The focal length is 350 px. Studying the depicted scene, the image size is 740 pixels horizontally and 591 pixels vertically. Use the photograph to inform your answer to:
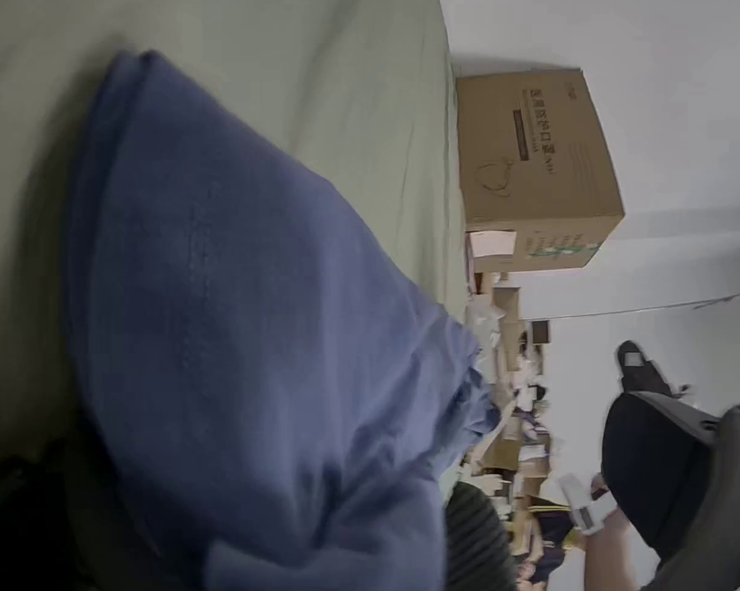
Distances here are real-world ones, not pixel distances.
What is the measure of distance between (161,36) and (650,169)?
2130mm

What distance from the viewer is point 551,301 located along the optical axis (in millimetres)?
3039

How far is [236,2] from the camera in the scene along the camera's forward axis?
2.92 inches

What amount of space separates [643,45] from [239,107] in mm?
1372

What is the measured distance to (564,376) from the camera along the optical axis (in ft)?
9.84

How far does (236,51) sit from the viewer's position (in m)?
0.08

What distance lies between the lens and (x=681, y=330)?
259.0 centimetres

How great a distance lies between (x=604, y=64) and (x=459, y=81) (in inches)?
21.90

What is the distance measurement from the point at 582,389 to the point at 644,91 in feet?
9.37

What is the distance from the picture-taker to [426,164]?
0.38 metres

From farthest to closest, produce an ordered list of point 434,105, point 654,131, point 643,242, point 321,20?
point 643,242 → point 654,131 → point 434,105 → point 321,20

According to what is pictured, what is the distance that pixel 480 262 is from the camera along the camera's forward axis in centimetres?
124.5

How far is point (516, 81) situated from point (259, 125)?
1246 millimetres

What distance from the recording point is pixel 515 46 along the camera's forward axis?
86.5 centimetres

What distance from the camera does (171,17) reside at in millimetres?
56

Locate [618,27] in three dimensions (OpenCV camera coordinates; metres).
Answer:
(0.780, -0.838, 0.662)

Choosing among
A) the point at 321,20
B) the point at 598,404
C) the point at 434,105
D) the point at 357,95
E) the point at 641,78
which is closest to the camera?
the point at 321,20

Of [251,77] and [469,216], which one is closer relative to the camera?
[251,77]

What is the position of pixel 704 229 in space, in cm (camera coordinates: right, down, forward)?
(290.1, -44.7, 200.8)

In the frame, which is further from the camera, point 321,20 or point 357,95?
point 357,95

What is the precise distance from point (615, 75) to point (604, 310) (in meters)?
2.60

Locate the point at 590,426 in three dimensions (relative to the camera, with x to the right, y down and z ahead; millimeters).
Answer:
(2087, 1389, 2803)

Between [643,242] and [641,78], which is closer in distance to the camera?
[641,78]
